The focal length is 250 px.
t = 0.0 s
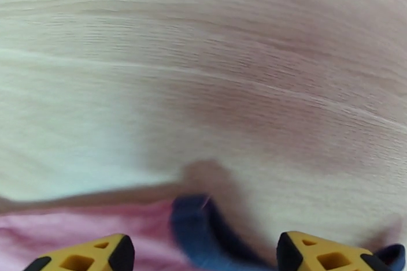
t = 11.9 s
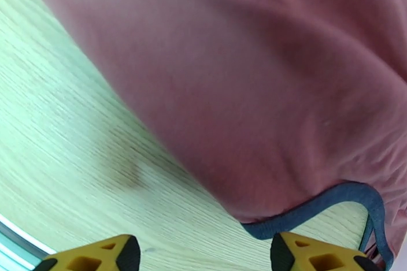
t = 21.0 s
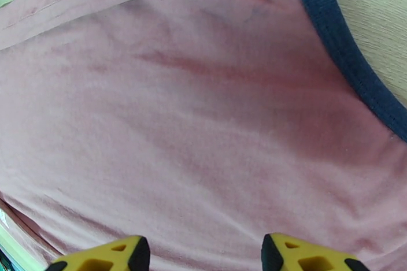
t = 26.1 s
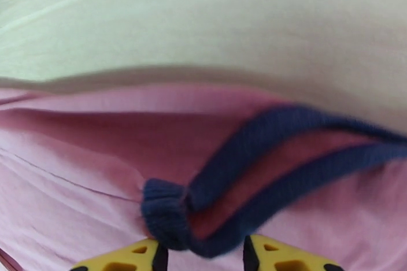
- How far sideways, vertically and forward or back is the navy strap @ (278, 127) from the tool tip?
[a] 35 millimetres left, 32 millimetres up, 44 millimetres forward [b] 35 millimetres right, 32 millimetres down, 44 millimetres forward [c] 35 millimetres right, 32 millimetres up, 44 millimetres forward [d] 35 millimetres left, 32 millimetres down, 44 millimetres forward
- c
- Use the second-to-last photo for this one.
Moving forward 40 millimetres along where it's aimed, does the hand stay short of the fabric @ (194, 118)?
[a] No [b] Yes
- b
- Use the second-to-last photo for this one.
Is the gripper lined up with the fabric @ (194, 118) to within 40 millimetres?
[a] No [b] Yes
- b
